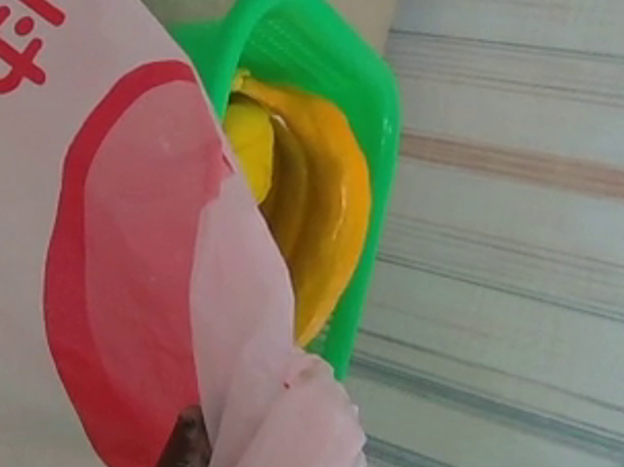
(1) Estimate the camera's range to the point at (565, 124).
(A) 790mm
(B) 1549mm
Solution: A
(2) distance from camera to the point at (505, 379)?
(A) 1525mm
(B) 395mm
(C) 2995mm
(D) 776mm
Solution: D
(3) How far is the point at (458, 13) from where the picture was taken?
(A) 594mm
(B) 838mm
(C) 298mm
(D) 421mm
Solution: B
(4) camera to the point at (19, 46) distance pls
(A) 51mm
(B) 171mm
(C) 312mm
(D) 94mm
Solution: B
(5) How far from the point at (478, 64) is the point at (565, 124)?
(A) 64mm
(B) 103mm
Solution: B
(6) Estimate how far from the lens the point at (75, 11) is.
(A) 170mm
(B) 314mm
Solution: A
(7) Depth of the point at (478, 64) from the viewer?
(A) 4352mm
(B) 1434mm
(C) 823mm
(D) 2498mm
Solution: C
